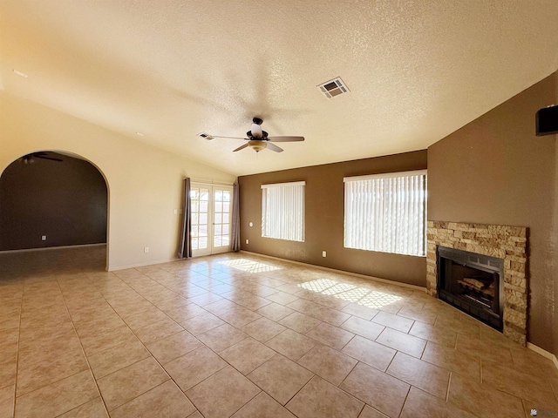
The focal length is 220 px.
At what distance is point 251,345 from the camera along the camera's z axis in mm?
2275

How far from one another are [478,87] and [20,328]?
576cm

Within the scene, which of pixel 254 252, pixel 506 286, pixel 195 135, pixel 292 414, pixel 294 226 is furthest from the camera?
pixel 254 252

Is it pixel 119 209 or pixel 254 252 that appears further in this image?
pixel 254 252

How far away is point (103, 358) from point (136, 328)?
1.68ft

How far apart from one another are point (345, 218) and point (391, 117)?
2.39m

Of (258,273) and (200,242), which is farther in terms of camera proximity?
(200,242)

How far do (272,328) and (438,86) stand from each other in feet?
10.8

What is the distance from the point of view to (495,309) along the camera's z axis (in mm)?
2635

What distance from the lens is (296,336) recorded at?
2443 mm

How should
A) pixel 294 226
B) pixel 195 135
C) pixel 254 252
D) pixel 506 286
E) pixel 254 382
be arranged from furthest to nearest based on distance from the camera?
pixel 254 252 > pixel 294 226 > pixel 195 135 > pixel 506 286 > pixel 254 382

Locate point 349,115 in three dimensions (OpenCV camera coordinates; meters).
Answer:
(1.01, -1.34, 3.13)

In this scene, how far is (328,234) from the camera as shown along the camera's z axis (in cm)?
520

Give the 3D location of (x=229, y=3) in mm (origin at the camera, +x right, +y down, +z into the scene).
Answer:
(-388, -1625, 1720)

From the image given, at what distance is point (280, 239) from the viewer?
20.5ft

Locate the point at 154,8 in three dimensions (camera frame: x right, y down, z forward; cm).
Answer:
(-106, -171, 185)

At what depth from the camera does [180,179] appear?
19.9 ft

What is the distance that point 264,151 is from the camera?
5.06m

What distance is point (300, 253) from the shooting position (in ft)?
19.0

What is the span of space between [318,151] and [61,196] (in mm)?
8750

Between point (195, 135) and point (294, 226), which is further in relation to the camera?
point (294, 226)

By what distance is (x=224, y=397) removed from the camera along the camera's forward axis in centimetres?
163

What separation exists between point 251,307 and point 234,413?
5.44 ft
